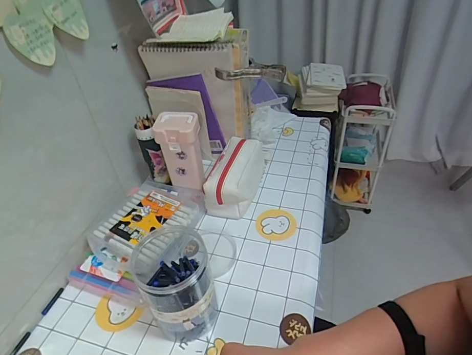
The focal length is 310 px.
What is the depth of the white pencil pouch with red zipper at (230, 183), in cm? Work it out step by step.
Opposite edges: (254, 139), (215, 216)
Actual span ≈ 18.7 cm
Span in the image = √((254 - 215)² + (216 - 139)²) = 86 px
Depth = focal length · actual span / span in the image = 310 · 18.7 / 86 = 67.4 cm
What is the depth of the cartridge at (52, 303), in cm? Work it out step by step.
Opposite edges: (63, 287), (42, 315)
Actual span ≈ 5.8 cm
Span in the image = √((63 - 42)² + (315 - 287)²) = 35 px
Depth = focal length · actual span / span in the image = 310 · 5.8 / 35 = 51.4 cm
